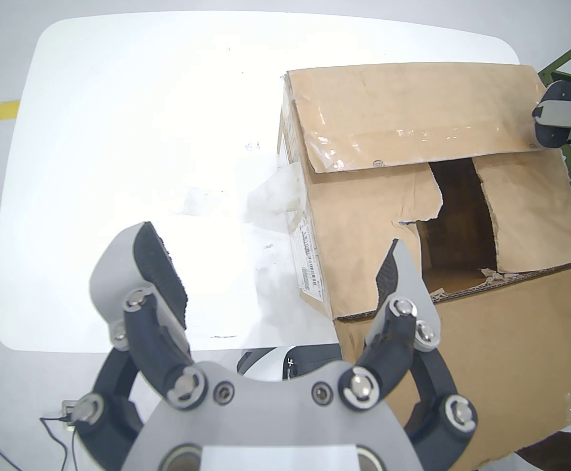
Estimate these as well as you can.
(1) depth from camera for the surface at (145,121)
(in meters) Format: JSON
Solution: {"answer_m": 0.358}
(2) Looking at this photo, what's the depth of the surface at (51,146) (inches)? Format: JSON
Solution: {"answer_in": 13.2}
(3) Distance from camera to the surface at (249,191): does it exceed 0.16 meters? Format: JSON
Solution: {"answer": true}
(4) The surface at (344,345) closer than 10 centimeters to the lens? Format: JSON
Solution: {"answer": false}
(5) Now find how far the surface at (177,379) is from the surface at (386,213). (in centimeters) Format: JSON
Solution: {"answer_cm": 20.1}
